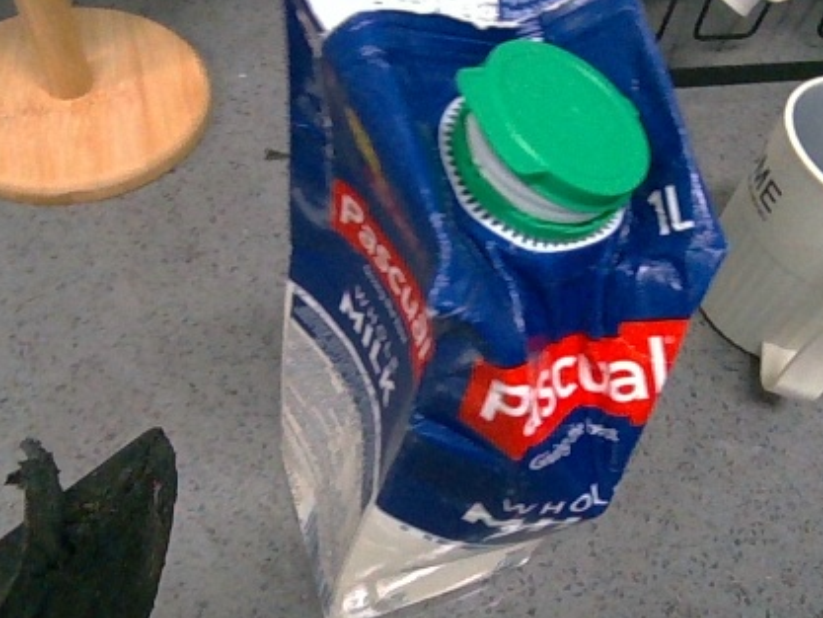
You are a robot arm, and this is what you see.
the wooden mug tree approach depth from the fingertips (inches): 11.3
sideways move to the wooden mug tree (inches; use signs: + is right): -6.9
